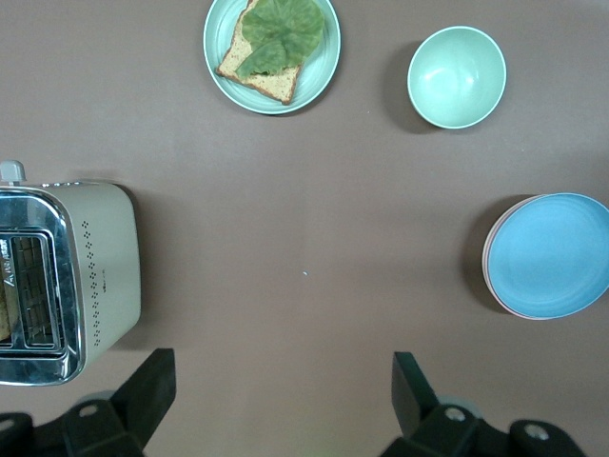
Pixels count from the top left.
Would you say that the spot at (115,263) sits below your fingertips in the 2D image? no
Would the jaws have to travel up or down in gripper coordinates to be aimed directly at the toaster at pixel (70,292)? down
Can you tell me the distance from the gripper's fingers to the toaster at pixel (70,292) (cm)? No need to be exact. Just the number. 39
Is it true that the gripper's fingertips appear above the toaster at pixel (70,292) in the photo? no
